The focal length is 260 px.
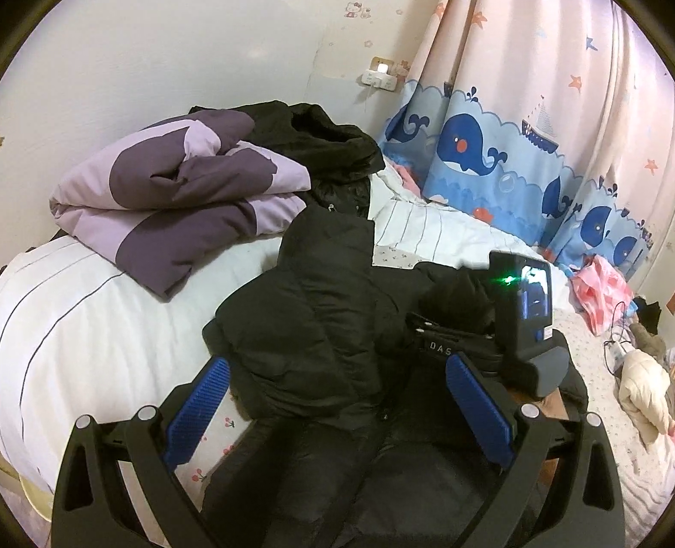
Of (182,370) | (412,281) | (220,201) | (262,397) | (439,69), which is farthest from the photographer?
(439,69)

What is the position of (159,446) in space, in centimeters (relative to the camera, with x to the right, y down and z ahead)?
(-5.3, 5.1, 5.3)

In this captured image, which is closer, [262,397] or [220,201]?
[262,397]

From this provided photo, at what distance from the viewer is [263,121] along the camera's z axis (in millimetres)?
538

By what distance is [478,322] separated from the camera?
24.0cm

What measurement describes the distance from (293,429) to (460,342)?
17.6 cm

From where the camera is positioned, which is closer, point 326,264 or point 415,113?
point 326,264

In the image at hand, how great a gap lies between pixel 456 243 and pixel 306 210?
24.26 inches

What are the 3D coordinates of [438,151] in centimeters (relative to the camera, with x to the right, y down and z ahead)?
(38.4, -46.8, 87.7)

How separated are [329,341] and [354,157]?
506 mm

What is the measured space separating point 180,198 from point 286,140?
374mm

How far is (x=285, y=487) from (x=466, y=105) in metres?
1.141

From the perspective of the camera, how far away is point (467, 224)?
865 millimetres

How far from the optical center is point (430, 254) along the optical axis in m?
0.709

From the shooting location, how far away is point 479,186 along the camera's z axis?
0.904m

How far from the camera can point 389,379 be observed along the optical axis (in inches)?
11.59

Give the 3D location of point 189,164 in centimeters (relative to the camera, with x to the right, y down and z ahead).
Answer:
(-14.7, -11.0, 21.6)

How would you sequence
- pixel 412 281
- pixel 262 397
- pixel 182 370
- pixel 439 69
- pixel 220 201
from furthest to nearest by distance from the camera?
1. pixel 439 69
2. pixel 412 281
3. pixel 220 201
4. pixel 262 397
5. pixel 182 370

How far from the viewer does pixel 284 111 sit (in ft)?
1.874

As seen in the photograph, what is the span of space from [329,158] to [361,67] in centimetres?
73.0

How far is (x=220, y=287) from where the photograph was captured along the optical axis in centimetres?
27.1

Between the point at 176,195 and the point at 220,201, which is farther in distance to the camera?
the point at 220,201

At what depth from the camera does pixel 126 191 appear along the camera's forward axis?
0.191m
